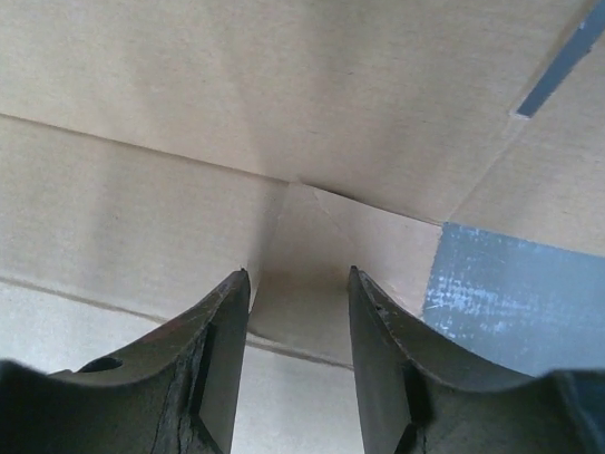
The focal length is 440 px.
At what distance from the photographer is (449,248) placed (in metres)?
0.159

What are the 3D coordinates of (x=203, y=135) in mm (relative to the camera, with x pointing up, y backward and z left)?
(31, -146, 33)

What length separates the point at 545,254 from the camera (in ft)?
0.517

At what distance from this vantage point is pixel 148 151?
0.162 m

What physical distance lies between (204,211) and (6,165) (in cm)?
7.9

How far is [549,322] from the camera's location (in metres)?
0.158

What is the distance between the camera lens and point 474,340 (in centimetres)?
16.0

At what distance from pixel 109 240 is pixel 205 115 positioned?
6.6cm

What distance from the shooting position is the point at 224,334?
104 millimetres

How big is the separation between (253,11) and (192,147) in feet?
0.217

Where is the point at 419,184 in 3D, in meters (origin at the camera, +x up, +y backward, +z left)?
(0.014, -0.143, -0.039)

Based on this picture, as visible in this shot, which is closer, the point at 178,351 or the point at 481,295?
the point at 178,351

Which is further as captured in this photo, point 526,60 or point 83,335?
point 83,335

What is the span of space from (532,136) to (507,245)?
0.057m

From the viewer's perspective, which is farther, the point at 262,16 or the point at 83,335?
the point at 83,335

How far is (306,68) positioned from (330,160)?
1.51 inches

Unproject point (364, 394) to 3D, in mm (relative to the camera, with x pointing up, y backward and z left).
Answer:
(-44, -114, -16)

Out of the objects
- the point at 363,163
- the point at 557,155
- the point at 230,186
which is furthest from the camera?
the point at 230,186

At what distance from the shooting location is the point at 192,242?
16.4cm

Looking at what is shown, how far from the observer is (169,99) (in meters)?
0.133

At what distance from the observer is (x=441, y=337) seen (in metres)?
0.092

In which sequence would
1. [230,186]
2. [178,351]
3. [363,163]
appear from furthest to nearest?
[230,186] → [363,163] → [178,351]

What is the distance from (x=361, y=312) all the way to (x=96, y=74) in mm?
104
